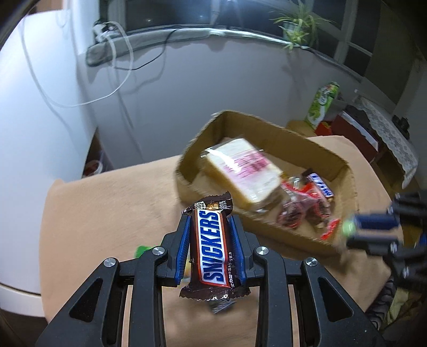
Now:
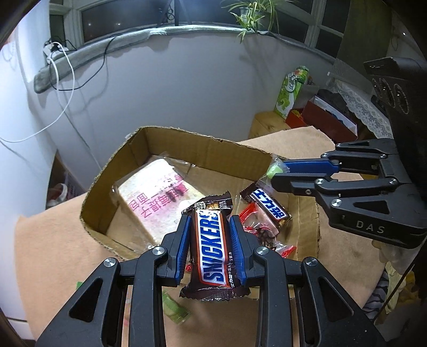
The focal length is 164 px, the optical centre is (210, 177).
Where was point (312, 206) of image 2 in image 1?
[350, 188]
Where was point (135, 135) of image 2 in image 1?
[220, 116]
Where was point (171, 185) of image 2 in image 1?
[255, 159]
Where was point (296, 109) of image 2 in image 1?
[326, 121]
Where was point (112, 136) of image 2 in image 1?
[157, 122]
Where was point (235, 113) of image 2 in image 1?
[272, 118]
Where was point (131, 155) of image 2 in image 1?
[213, 132]
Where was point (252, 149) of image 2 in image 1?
[311, 142]
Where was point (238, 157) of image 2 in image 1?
[299, 147]
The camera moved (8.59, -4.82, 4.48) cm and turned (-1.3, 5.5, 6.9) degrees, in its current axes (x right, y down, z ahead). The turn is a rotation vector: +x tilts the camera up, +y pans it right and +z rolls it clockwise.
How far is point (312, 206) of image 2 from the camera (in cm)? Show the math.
In image 1: (350, 188)
Lens distortion: too large to triangulate
Depth ≈ 17.4 cm
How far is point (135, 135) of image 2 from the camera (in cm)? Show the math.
In image 1: (220, 116)
Lens distortion: too large to triangulate
Depth ≈ 21.3 cm
